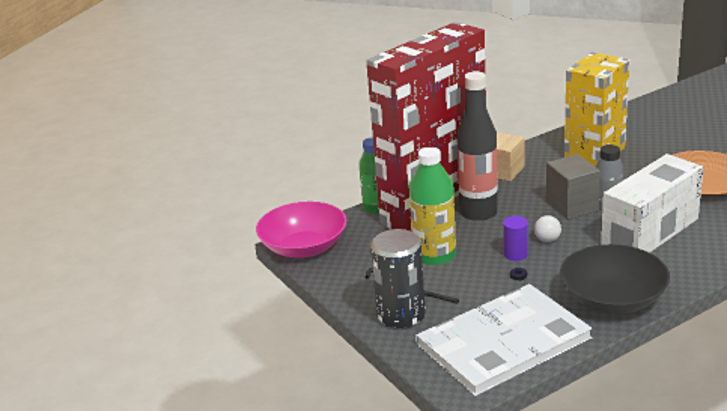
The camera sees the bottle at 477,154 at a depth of 1.54 meters.
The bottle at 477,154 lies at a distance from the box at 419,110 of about 0.12 meters.
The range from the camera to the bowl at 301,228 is 1.61 meters.
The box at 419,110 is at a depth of 1.50 meters.
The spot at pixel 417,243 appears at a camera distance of 1.33 meters.
